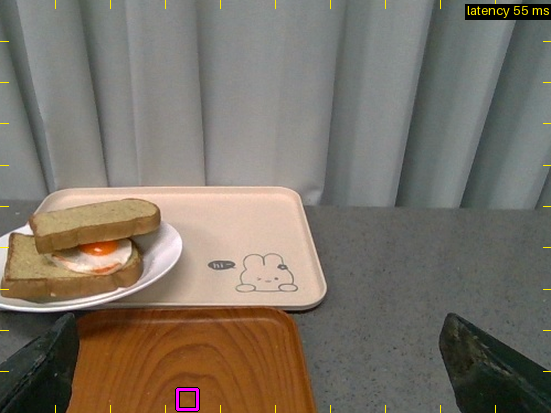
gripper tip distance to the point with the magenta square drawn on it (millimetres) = 294
